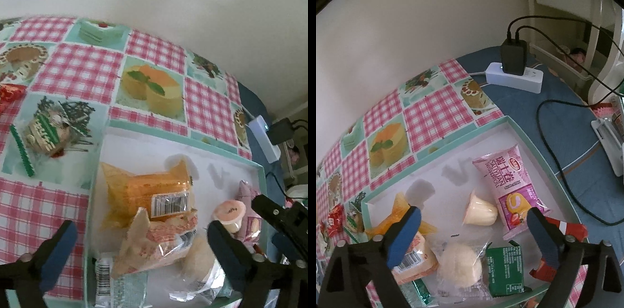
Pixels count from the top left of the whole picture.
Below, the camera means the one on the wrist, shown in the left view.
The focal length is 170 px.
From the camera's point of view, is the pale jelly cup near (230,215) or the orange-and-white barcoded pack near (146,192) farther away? The pale jelly cup.
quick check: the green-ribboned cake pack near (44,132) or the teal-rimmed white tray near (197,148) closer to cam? The green-ribboned cake pack.
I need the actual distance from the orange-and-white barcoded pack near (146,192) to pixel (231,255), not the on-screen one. Approx. 10 cm.
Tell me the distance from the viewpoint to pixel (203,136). Approx. 28 cm.
